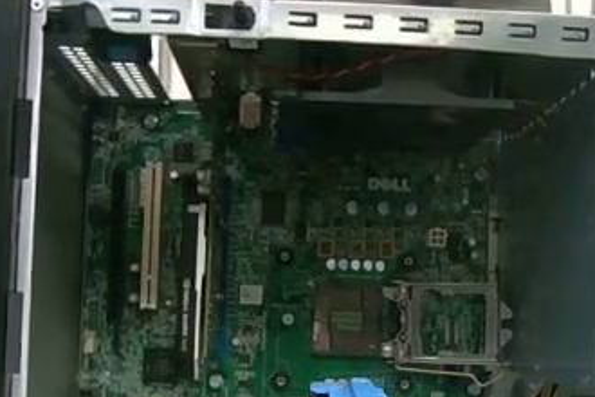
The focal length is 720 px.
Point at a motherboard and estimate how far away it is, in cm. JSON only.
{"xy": [258, 266], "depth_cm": 43.1}
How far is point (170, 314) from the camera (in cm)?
42.7
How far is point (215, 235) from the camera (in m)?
0.38
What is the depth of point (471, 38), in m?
0.28
